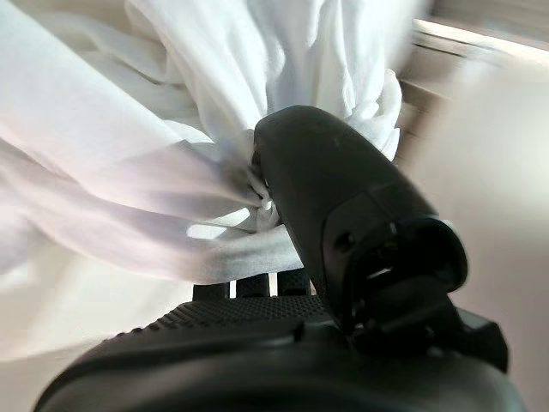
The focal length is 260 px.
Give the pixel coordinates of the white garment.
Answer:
[171, 128]

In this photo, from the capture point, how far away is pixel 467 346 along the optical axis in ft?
0.143

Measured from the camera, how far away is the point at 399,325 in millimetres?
44

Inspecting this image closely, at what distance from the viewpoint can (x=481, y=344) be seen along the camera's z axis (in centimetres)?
4.4

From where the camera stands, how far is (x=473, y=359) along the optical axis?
0.144 ft
